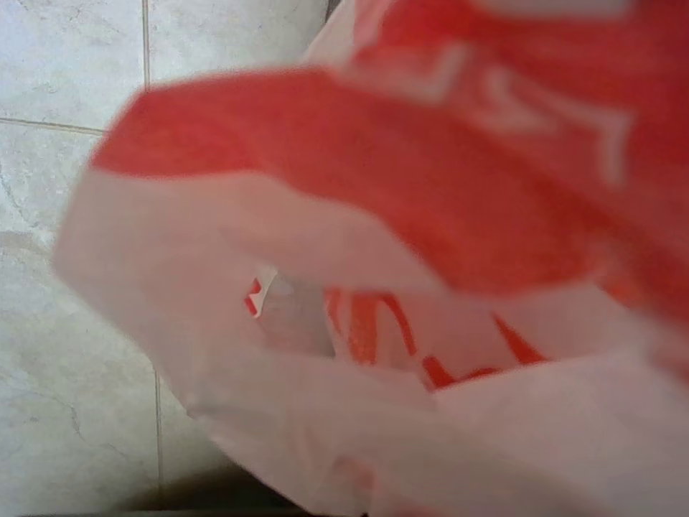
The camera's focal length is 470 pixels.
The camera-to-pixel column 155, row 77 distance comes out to 27 centimeters.
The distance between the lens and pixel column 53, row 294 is 35 centimeters.
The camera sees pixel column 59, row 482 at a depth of 47 centimeters.
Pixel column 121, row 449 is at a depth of 46 centimeters.
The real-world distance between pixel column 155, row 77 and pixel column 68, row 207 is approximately 10 centimeters.
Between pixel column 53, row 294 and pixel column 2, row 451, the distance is 20 centimeters.
